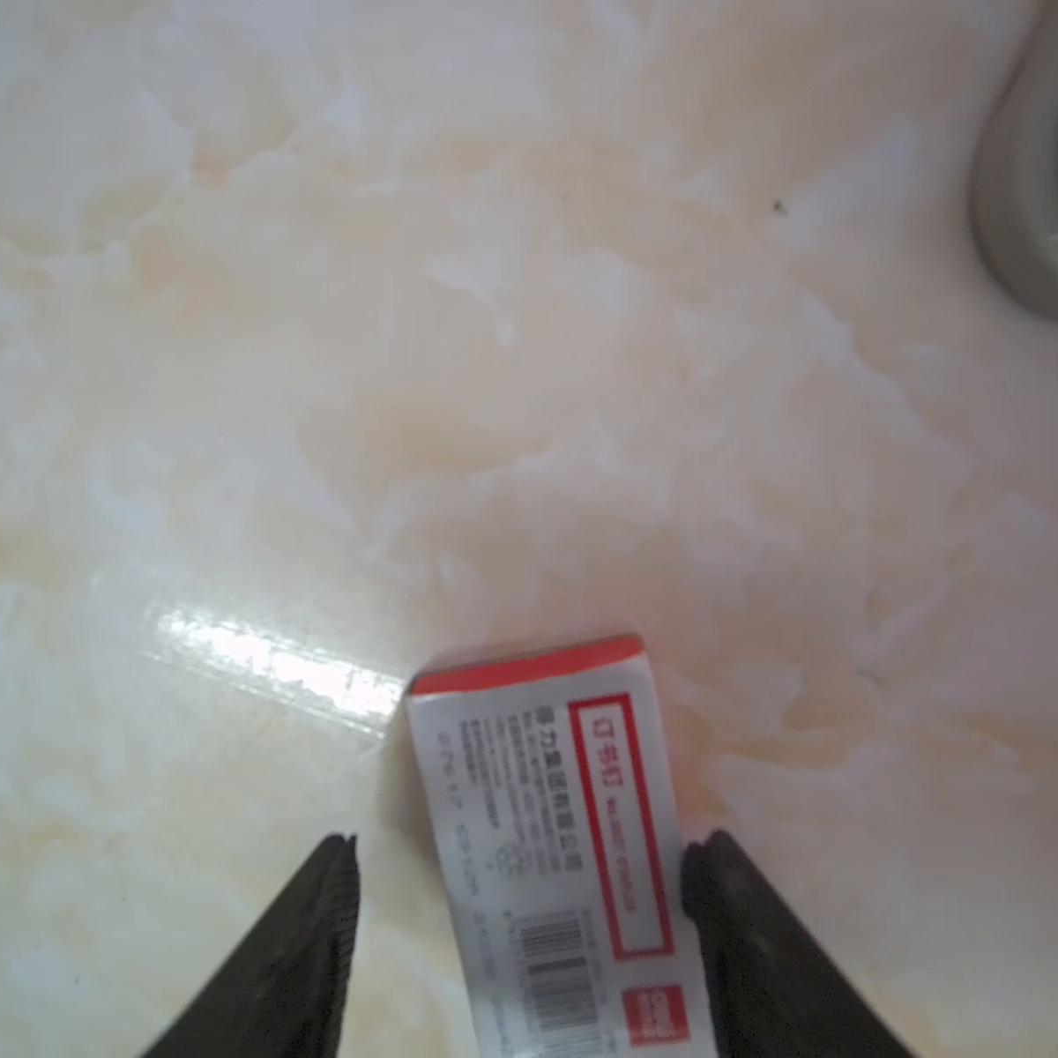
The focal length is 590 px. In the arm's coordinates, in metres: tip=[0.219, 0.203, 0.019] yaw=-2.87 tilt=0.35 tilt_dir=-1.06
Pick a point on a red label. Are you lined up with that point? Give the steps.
Red label: pixel (624, 830)
Spot straight below the gripper: (514, 860)
Error right in the picture: about 0.018 m
Error up in the picture: about 0.005 m
Picture right, in the arm's axes = (cos(yaw), sin(yaw)) = (cos(-2.87), sin(-2.87)) = (-0.963, -0.268)
Picture up, in the arm's axes = (-sin(yaw), cos(yaw)) = (0.268, -0.963)
Move = error right * picture right + error up * picture up = 0.018 * (-0.963, -0.268) + 0.005 * (0.268, -0.963) = (-0.016, -0.010) m
Target = tip + move = (0.219, 0.203) + (-0.016, -0.010) = (0.203, 0.193) m
Length of the move = sqrt((-0.016)^2 + (-0.010)^2) = 0.019 m
Lined up (within 0.02 m)? 0.019 < 0.02, so yes
